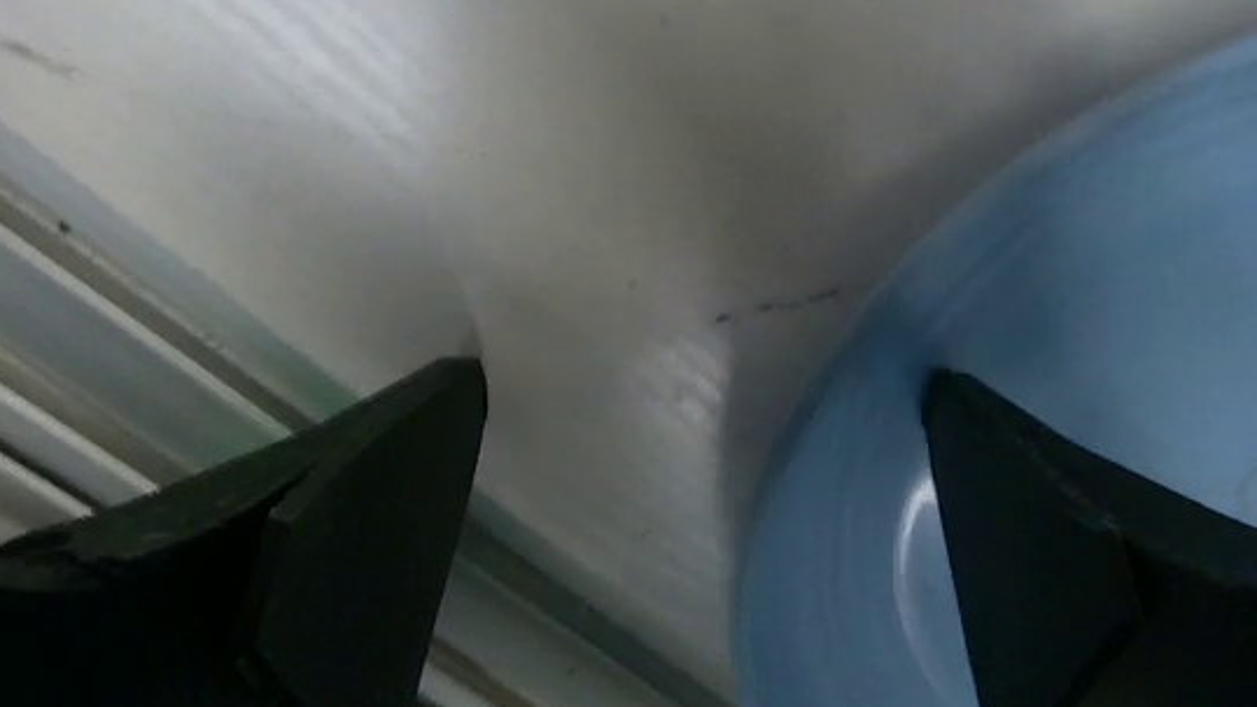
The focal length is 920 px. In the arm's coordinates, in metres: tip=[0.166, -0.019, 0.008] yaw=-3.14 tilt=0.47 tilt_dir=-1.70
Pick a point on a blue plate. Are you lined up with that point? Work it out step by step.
Blue plate: pixel (1225, 281)
Where the gripper would land: (696, 370)
Offset right in the image ≈ 0.086 m
Offset up in the image ≈ 0.017 m
Image right, in the arm's axes = (cos(yaw), sin(yaw)) = (cos(-3.14), sin(-3.14)) = (-1.000, -0.002)
Image up, in the arm's axes = (-sin(yaw), cos(yaw)) = (0.002, -1.000)
Move = offset right × image right + offset up × image up = 0.086 × (-1.000, -0.002) + 0.017 × (0.002, -1.000) = (-0.086, -0.017) m
Target = tip + move = (0.166, -0.019) + (-0.086, -0.017) = (0.080, -0.036) m
Distance to move = √((-0.086)² + (-0.017)²) = 0.088 m
Lined up (within 0.02 m)? 0.088 ≥ 0.02, so no
